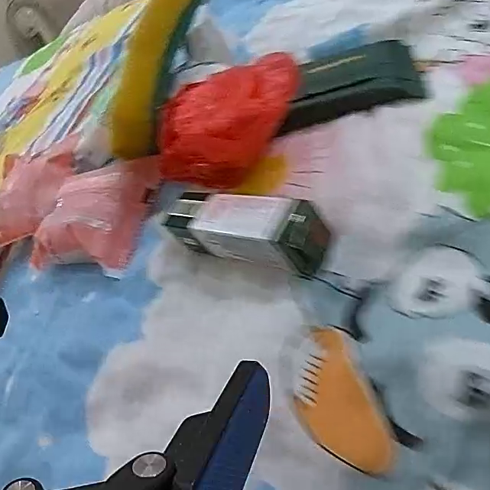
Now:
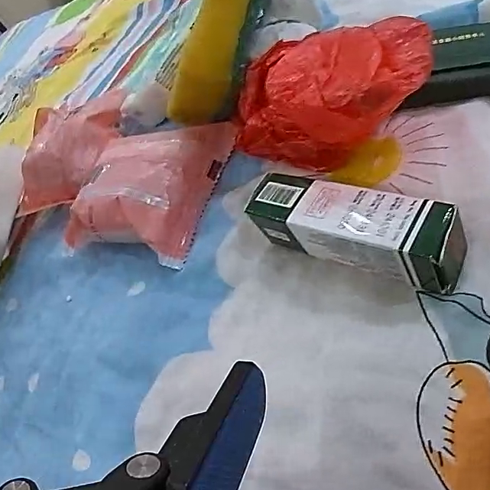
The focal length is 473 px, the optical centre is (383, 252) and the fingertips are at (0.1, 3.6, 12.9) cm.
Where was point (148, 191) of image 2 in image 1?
[92, 216]
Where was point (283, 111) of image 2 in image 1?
[186, 141]
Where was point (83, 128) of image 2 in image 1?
[44, 170]
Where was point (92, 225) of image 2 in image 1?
[51, 249]
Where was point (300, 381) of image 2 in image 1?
[205, 354]
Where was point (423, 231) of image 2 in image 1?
[286, 224]
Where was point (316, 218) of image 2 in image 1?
[210, 223]
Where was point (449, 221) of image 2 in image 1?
[305, 214]
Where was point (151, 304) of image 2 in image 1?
[98, 308]
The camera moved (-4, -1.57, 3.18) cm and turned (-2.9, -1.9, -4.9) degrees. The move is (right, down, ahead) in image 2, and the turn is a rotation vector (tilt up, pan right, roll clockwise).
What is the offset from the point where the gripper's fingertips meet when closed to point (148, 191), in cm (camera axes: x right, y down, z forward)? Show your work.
Match in image 1: (92, 216)
Lens distortion: too large to triangulate
Depth ≈ 18.4 cm
Right of the camera ≈ -10.1 cm
Down from the camera ≈ -2.7 cm
From the fingertips = (right, down, depth) - fingertips = (-10.1, -2.7, 18.4) - (0.1, 3.6, 12.9) = (-10.2, -6.3, 5.5) cm
Between the fingers? no
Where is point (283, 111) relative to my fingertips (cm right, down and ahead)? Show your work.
Match in image 1: (186, 141)
Lens distortion: too large to triangulate
Depth ≈ 16.2 cm
Right of the camera ≈ -3.6 cm
Down from the camera ≈ -5.1 cm
From the fingertips = (right, down, depth) - fingertips = (-3.6, -5.1, 16.2) - (0.1, 3.6, 12.9) = (-3.7, -8.7, 3.3) cm
Between the fingers? no
